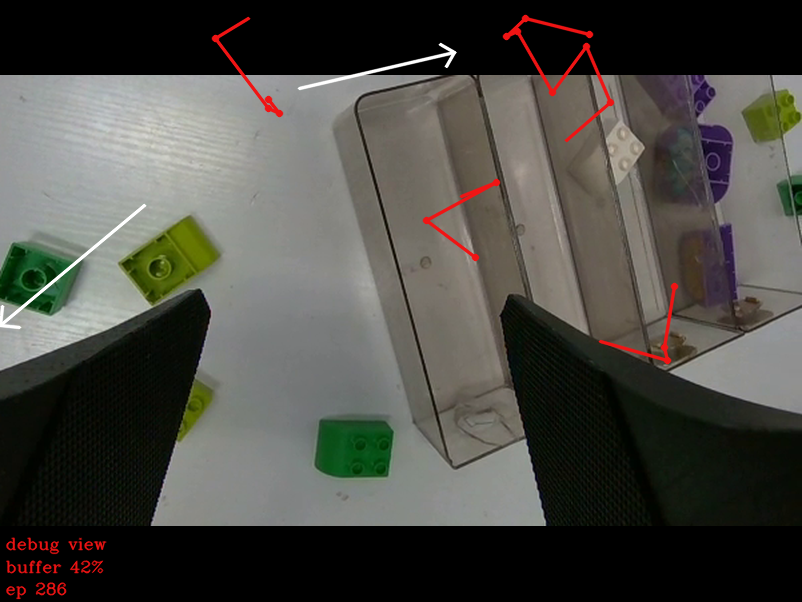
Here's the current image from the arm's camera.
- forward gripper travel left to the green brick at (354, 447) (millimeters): 28
